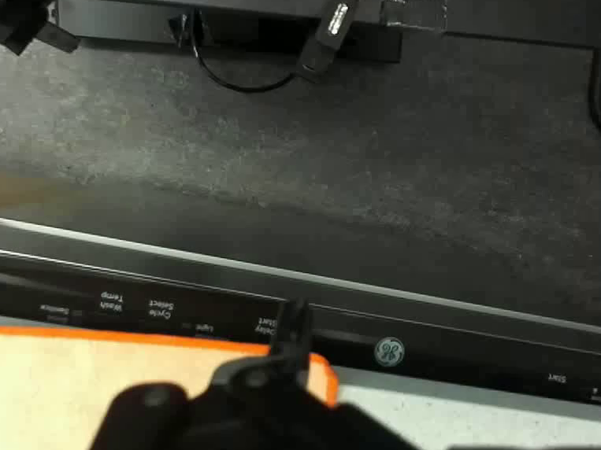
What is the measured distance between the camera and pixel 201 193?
122.0cm

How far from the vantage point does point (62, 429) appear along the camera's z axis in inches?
12.41

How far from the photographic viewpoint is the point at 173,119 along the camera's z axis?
1199 mm

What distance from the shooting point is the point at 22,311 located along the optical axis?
0.370 m

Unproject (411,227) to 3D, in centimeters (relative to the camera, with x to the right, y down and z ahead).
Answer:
(24.2, 0.6, 124.4)

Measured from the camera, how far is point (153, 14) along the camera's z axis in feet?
3.664

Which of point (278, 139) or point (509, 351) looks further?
point (278, 139)

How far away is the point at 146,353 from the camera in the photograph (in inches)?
12.33

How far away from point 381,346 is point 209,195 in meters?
0.878

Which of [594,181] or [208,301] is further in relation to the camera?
[594,181]

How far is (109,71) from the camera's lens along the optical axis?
3.881 ft

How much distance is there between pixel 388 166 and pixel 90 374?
0.980 metres

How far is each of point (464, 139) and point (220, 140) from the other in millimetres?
512

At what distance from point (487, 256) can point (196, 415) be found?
1.228 metres

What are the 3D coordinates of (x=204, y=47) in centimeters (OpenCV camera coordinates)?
(-18.5, -34.6, 116.4)

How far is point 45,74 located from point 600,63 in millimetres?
1114

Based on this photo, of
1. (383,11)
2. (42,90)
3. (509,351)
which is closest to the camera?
(509,351)

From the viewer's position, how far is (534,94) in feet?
3.944

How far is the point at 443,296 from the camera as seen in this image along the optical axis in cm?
52.7

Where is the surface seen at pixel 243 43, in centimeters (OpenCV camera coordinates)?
(-10.6, -34.7, 113.4)

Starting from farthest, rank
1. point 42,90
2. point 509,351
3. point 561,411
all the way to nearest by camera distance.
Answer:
point 42,90 > point 509,351 > point 561,411

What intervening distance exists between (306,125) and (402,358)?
0.870 metres

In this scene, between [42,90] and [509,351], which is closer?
[509,351]
